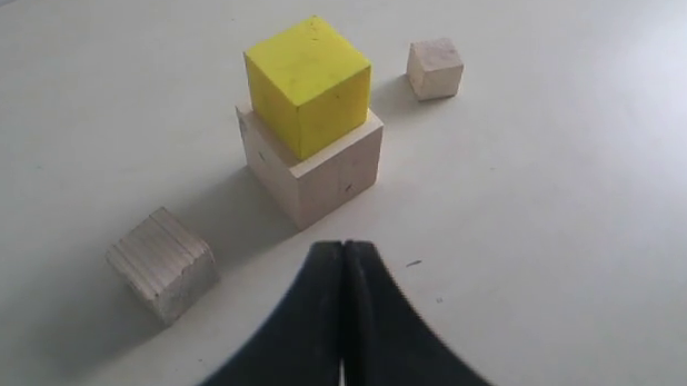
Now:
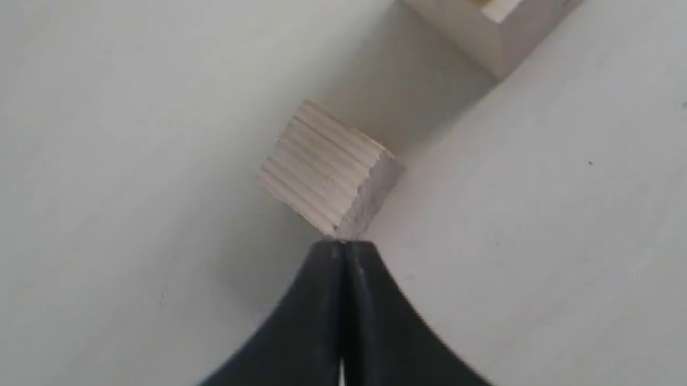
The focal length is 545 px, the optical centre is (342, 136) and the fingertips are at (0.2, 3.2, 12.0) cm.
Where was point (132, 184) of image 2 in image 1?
out of view
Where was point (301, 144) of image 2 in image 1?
[149, 234]
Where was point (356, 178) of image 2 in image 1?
[183, 263]
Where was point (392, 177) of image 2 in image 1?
[209, 282]
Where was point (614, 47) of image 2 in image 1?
[374, 224]
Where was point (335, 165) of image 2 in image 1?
[169, 251]
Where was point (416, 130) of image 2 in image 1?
[236, 254]
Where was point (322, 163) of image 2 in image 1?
[160, 249]
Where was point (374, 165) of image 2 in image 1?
[198, 256]
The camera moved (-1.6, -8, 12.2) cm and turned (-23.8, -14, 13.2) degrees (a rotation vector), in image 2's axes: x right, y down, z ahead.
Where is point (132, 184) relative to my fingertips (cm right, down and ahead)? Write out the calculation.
Same point in image 1: out of view, so can't triangulate
Depth ≈ 35.1 cm
Right of the camera ≈ -13.4 cm
Down from the camera ≈ 3.0 cm
Offset = (right, down, depth) − fingertips = (-13.4, 3.0, 35.1) − (0.2, 3.2, 12.0) = (-13.6, -0.2, 23.1) cm
Between the fingers? no
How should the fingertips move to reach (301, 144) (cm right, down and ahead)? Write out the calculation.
Same point in image 1: (149, 234)
Lens distortion: small
With the camera's turn undone = (149, 234) rotated by (23.8, 14, -13.2) degrees = (290, 31)
Shift in y = 31 − 144 = -113 px
Pixels from centre = 31 − 136 = -105 px
Depth = (focal length × move down − pixels from centre × move ahead) ÷ shift = (545 × (-8) − (-105) × 12.2) ÷ (-113) = (-4360 − (-1281)) ÷ (-113) = -3079 ÷ (-113) = 27.2 cm
Right of the camera = (x − centre x) × depth ÷ focal length = (301 − 342) × 27.2 ÷ 545 = -2.0 cm
Down from the camera = (y − centre y) × depth ÷ focal length = (144 − 136) × 27.2 ÷ 545 = 0.4 cm
Offset = (right, down, depth) − fingertips = (-2.0, 0.4, 27.2) − (0.2, 3.2, 12.0) = (-2.2, -2.8, 15.2) cm
Between the fingers? no
